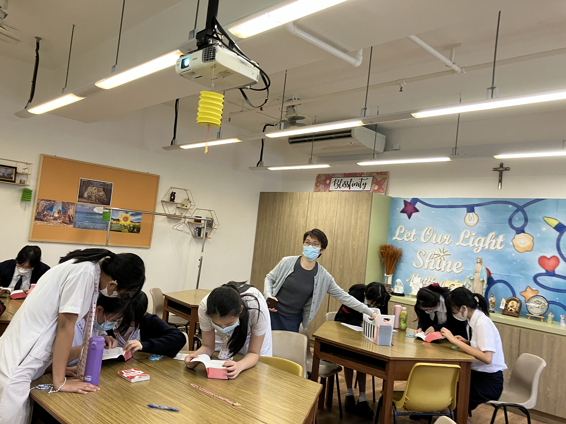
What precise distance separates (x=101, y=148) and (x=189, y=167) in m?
1.49

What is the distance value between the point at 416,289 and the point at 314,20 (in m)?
4.40

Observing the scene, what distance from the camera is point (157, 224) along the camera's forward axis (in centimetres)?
666

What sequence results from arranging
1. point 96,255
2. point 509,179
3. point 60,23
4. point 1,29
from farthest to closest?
point 509,179
point 60,23
point 1,29
point 96,255

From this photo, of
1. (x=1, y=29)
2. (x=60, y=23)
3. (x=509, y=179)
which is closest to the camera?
(x=1, y=29)

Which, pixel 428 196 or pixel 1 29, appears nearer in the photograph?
pixel 1 29

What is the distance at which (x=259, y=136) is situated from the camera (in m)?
4.95

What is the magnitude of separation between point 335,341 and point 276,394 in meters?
1.42

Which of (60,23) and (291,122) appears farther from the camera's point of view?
(291,122)

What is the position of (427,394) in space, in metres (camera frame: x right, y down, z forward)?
(1.03, 1.31, 2.91)

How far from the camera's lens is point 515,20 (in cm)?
324

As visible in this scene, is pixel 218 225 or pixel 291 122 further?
pixel 218 225

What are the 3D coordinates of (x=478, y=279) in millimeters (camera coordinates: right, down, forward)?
(2581, 899, 5391)

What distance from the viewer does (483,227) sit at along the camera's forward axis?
553 centimetres

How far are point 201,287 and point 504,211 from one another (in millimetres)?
4934

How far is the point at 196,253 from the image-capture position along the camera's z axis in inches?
282

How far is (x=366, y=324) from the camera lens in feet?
11.7

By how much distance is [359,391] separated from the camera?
163 inches

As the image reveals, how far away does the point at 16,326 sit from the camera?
69.8 inches

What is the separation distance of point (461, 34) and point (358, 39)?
3.95 feet

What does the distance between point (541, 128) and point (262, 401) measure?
16.5 ft

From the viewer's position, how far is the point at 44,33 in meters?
4.34

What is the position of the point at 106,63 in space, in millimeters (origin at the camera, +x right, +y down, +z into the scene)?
(-1871, -1572, 4312)
